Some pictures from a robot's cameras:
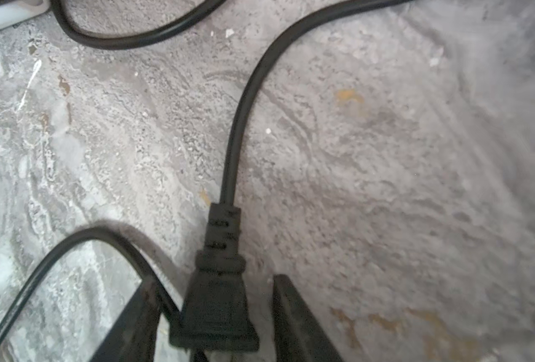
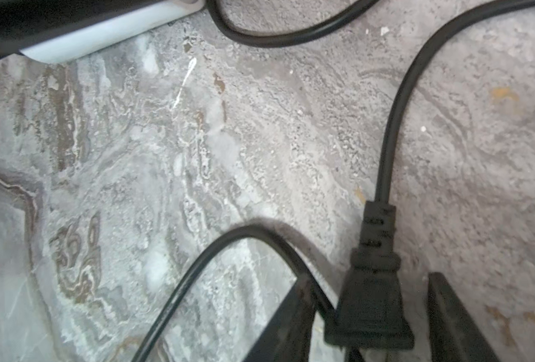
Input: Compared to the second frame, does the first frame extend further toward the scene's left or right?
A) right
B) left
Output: A
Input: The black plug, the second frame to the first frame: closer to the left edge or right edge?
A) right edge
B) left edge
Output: B
